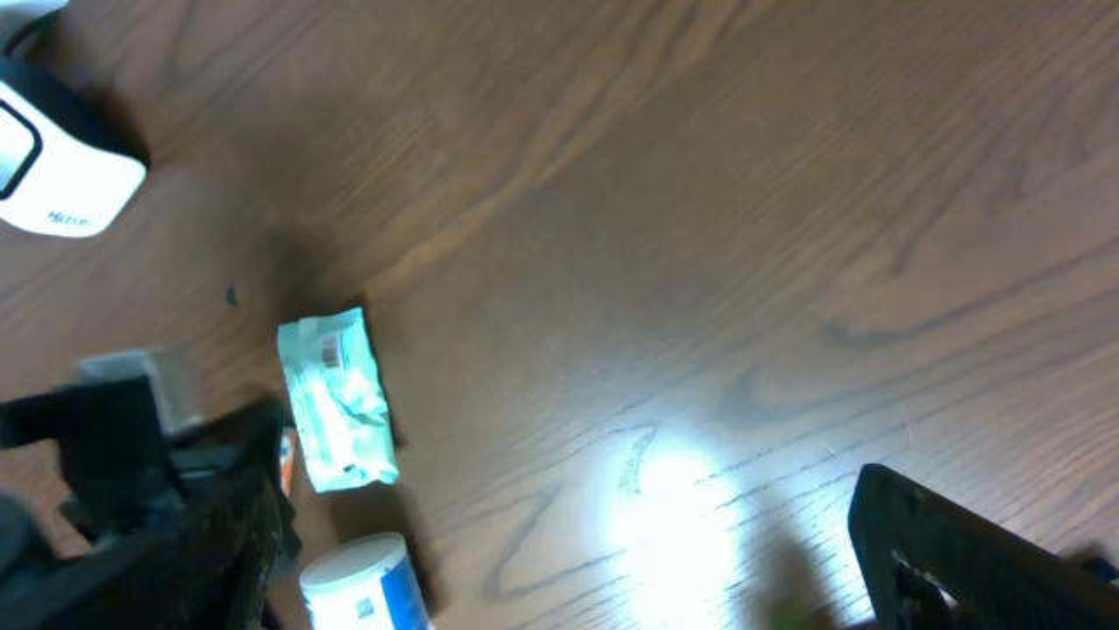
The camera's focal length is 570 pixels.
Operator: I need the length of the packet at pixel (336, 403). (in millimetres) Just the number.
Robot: 130
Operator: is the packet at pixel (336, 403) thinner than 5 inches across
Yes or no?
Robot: Yes
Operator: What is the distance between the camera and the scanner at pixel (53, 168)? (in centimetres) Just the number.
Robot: 39.7
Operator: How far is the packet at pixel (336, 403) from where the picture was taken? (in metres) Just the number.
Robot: 0.411
